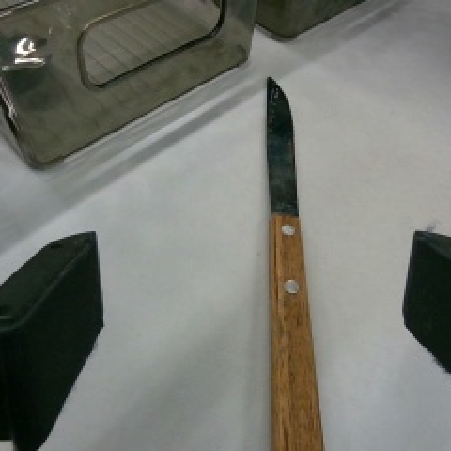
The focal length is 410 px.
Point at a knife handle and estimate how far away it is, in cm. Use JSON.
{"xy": [295, 391], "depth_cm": 13.3}
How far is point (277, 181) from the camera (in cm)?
19.8
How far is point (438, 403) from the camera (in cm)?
14.9
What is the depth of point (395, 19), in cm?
30.2
